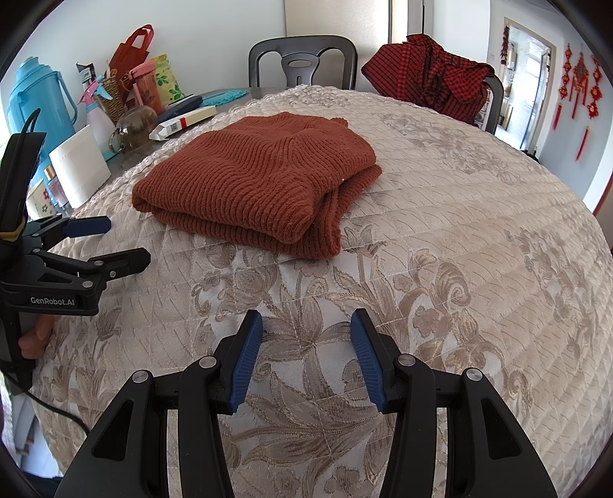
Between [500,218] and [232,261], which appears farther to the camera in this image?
[500,218]

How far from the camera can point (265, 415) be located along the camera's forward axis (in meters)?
0.094

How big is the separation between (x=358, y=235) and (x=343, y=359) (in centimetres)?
8.7

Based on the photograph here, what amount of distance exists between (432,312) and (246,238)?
0.417 ft

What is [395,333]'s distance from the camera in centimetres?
11.9

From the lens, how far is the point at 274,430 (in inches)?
3.51

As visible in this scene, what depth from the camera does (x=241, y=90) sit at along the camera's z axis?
0.563m

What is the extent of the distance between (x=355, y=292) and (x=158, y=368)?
12.6 centimetres

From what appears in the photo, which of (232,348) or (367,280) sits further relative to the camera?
(367,280)

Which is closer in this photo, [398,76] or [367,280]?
[367,280]

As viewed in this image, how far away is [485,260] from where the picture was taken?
0.146 metres

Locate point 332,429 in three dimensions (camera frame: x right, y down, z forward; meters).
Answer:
(0.013, 0.080, 0.089)

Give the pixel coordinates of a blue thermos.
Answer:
(38, 96)

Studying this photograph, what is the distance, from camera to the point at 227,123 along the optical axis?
1.115 ft

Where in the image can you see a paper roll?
(81, 165)

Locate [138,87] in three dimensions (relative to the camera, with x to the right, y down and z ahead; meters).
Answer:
(-0.461, -0.475, 0.402)

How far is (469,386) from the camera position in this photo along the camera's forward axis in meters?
0.056

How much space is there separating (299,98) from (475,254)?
471 mm

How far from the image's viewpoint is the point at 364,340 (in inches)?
3.69
